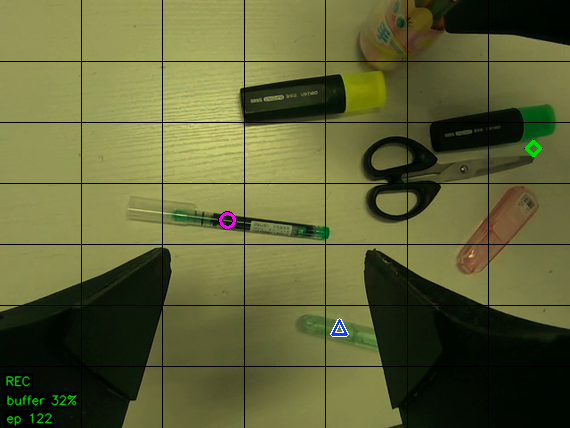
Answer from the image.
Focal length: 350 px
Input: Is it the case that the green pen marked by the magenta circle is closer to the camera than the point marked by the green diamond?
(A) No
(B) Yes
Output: (B) Yes
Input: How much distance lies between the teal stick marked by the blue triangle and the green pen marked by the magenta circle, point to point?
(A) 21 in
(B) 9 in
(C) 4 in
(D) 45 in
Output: (C) 4 in
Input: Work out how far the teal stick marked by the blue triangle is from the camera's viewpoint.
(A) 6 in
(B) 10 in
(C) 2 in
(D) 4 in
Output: (B) 10 in
